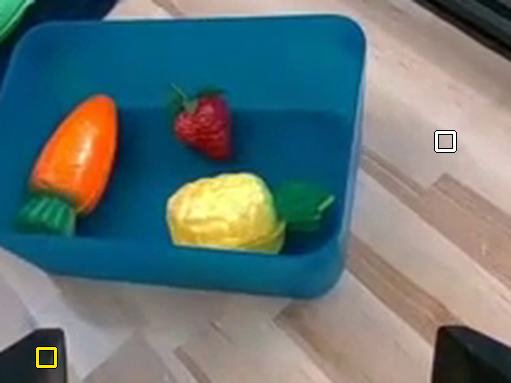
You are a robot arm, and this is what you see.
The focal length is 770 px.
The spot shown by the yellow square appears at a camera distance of 92 mm.
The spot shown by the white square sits 405 mm from the camera.
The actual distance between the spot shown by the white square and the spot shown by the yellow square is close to 339 mm.
